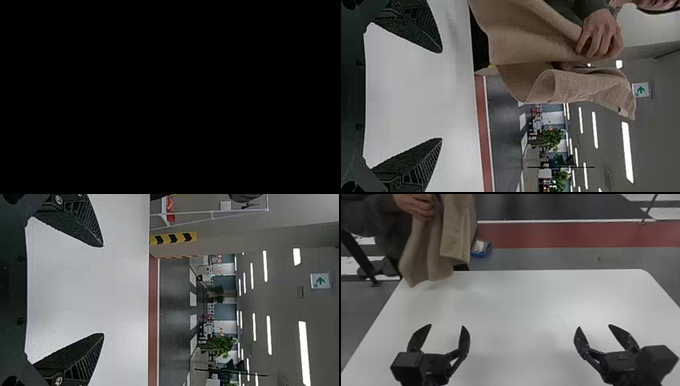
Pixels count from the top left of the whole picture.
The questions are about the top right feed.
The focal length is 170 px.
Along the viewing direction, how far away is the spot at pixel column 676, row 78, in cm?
About 221.7 centimeters from the camera.
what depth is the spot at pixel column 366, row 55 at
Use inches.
9.7 inches from the camera.
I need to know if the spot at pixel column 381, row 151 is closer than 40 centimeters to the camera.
Yes.
